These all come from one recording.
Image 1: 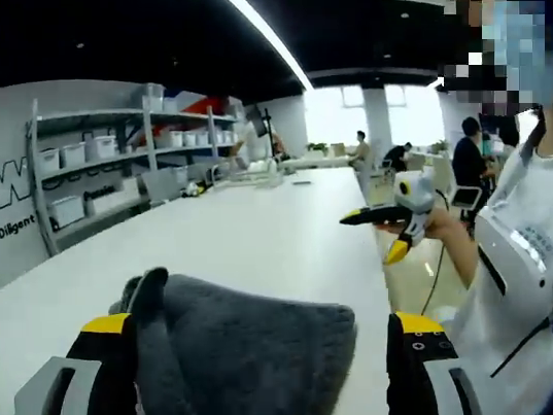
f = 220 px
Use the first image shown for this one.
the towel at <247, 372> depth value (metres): 0.2
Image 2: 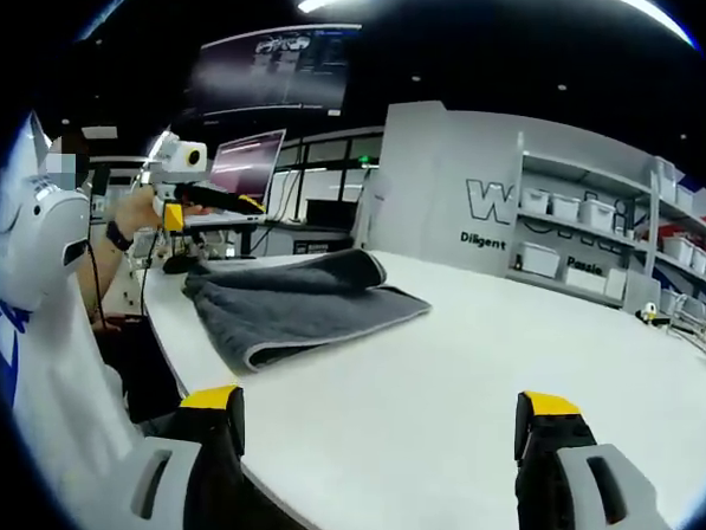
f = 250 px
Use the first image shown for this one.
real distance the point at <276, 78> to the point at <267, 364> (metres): 6.1
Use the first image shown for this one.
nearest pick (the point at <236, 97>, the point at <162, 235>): point at <162, 235>
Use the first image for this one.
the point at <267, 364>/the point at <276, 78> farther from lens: point at <276, 78>
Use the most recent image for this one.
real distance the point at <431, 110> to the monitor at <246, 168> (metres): 2.9
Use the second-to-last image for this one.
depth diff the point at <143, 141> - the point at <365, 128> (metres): -2.8
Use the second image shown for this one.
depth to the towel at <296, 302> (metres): 0.4
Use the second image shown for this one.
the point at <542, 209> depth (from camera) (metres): 1.8
